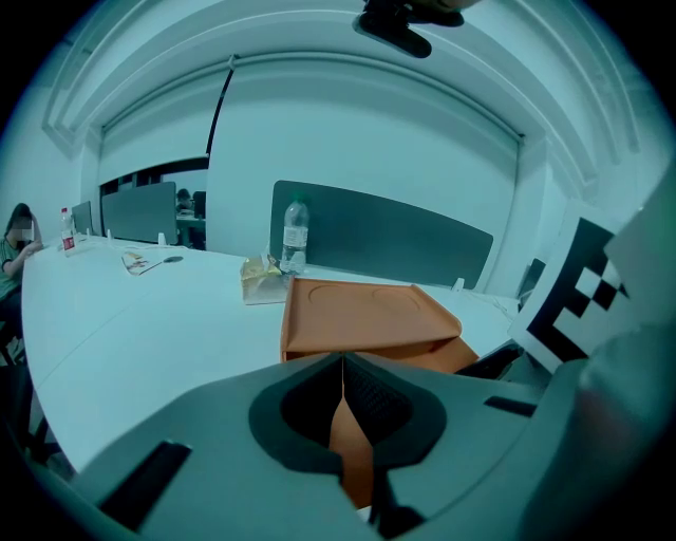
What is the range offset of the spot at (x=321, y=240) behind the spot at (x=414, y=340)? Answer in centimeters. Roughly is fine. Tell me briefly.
About 31 cm.
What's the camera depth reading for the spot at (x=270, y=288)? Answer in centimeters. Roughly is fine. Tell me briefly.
Approximately 31 cm.
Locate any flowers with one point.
I can't find the flowers in this picture.
